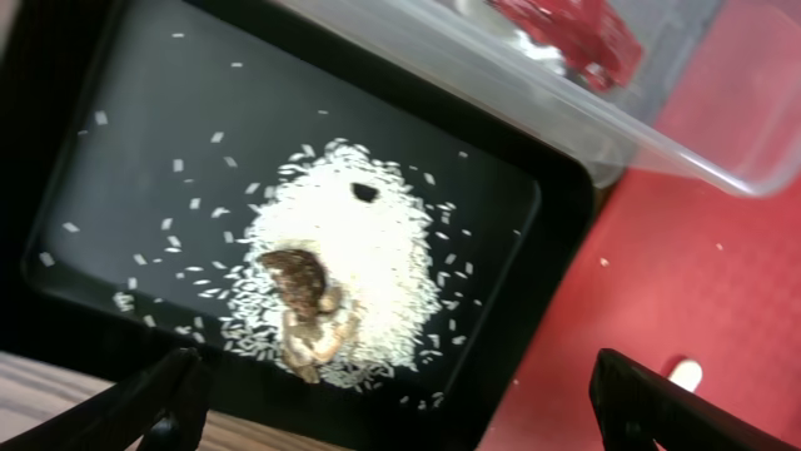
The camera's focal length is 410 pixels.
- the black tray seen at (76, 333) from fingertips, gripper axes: 6.4 in left; 2.5 in down; 3.4 in forward
